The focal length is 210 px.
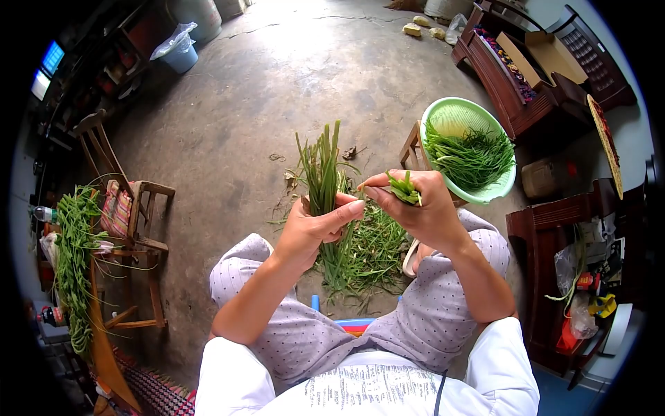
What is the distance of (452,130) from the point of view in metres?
0.591

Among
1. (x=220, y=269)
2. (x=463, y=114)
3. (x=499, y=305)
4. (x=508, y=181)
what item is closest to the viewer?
(x=499, y=305)

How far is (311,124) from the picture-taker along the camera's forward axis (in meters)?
0.926

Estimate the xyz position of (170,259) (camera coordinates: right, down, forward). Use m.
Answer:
(-0.826, 0.257, 0.814)

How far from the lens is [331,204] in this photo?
0.843 feet

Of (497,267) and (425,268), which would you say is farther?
(425,268)

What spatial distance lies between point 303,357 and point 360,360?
121 mm

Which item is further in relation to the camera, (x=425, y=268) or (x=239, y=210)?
(x=239, y=210)

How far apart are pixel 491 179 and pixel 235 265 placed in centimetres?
71.9

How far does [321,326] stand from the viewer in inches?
17.37

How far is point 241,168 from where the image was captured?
2.934ft

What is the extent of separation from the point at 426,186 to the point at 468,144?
548 millimetres

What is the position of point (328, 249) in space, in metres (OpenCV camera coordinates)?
(-0.009, 0.054, 0.281)

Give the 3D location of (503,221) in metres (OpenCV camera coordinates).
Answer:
(0.864, 0.069, 0.847)

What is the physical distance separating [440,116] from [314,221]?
0.553 m

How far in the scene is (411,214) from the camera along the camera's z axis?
208mm

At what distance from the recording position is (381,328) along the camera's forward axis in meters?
0.461

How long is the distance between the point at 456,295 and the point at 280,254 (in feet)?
1.075

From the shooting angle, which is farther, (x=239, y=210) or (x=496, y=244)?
(x=239, y=210)

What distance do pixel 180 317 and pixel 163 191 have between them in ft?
2.145

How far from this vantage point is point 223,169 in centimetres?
89.8

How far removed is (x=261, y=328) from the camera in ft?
0.969

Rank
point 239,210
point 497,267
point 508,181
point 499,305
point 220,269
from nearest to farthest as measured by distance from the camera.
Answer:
point 499,305 → point 497,267 → point 220,269 → point 508,181 → point 239,210
